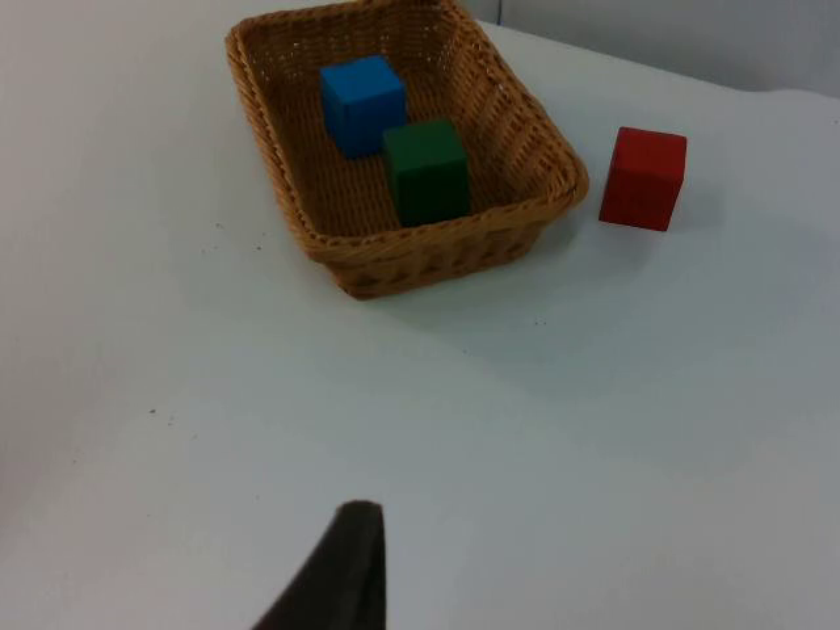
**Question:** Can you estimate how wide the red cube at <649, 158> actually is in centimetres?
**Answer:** 4.8

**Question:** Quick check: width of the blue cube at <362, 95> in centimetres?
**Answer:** 6.3

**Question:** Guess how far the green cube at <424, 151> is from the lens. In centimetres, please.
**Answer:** 53.5

